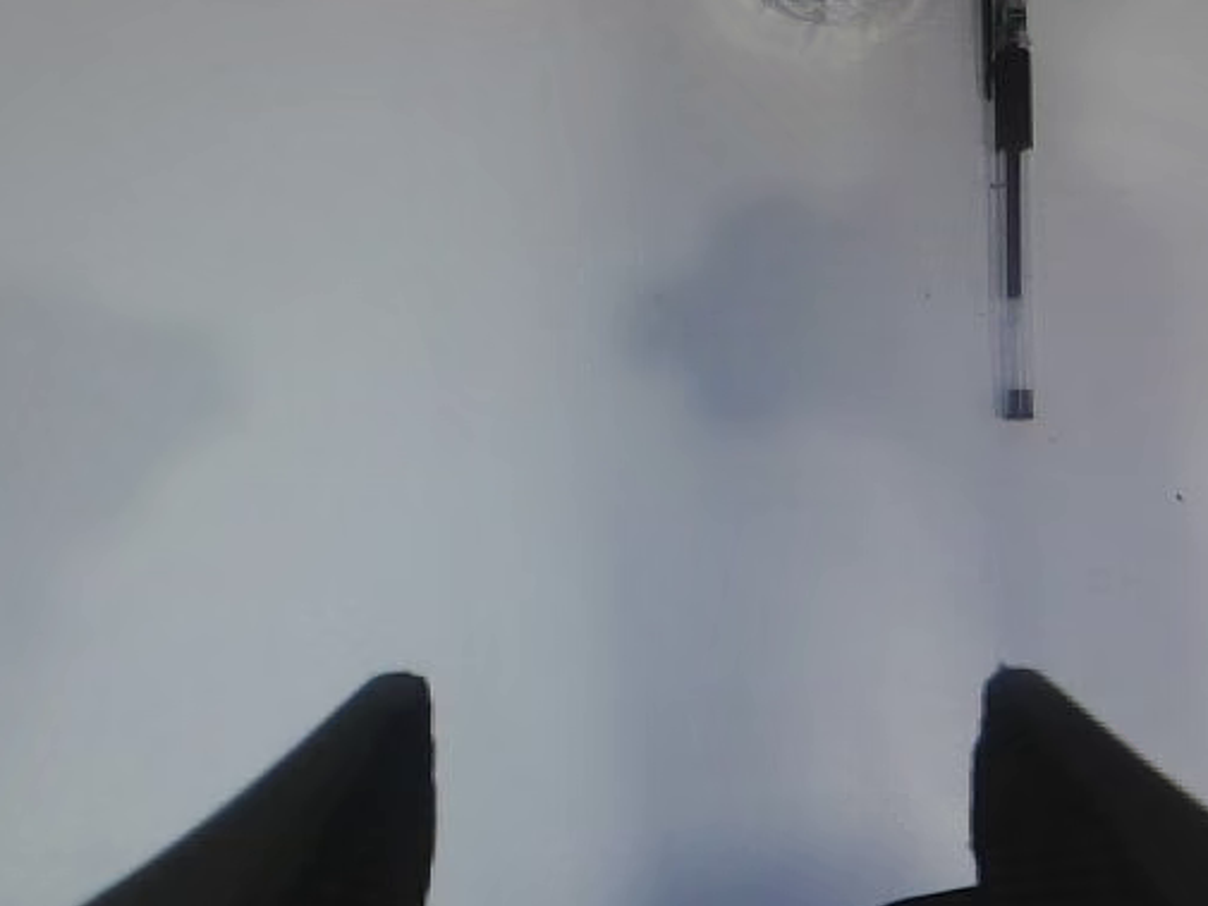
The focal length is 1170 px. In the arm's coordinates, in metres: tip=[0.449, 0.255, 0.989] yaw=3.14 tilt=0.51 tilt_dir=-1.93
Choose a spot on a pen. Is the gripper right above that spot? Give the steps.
Pen: pixel (1005, 25)
Going straight down, the gripper lands at: (546, 637)
Error right in the picture ≈ 0.137 m
Error up in the picture ≈ 0.187 m
Picture right, in the arm's axes = (cos(yaw), sin(yaw)) = (cos(3.14), sin(3.14)) = (-1.000, 0.002)
Picture up, in the arm's axes = (-sin(yaw), cos(yaw)) = (-0.002, -1.000)
Move = error right × picture right + error up × picture up = 0.137 × (-1.000, 0.002) + 0.187 × (-0.002, -1.000) = (-0.137, -0.187) m
New position = tip + move = (0.449, 0.255) + (-0.137, -0.187) = (0.312, 0.068) m
Length of the move = √((-0.137)² + (-0.187)²) = 0.232 m
Lined up (within 0.02 m)? 0.232 ≥ 0.02, so no
